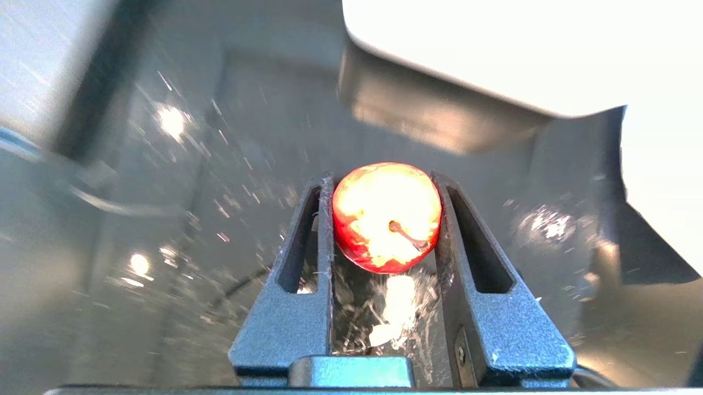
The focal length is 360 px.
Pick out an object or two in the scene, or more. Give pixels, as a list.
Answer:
- small red apple [386, 220]

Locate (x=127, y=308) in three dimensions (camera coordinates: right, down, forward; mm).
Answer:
(-124, 58, 195)

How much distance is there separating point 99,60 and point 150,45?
2.8 cm

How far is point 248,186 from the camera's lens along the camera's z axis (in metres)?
0.199

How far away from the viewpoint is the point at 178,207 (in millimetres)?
197

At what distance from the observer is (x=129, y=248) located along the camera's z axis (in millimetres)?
195

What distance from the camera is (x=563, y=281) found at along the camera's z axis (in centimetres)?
20.4

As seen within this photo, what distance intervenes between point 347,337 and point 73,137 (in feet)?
0.611

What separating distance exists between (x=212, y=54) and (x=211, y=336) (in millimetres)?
158

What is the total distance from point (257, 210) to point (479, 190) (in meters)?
0.125

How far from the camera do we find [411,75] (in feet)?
0.669

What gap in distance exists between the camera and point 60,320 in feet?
0.632

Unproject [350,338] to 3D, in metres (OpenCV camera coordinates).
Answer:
(-0.002, 0.076, 0.198)

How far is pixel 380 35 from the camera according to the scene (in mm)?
177

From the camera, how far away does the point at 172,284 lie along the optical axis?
19.6cm
